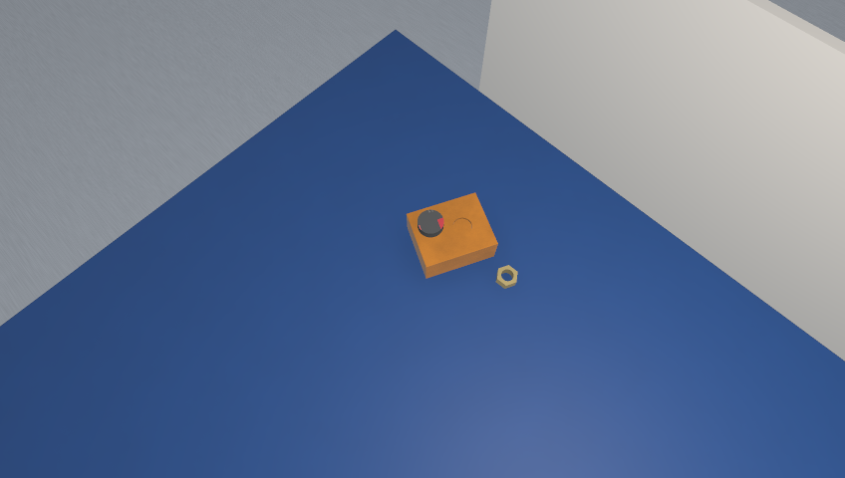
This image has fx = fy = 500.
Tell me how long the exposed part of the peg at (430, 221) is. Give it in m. 0.012 metres
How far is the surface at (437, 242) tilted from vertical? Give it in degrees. 89 deg
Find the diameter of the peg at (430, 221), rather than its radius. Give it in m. 0.034 metres
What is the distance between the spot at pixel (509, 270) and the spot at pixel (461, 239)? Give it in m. 0.078 metres
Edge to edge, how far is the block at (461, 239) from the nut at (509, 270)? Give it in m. 0.022 metres
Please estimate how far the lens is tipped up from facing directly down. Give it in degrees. 24 deg
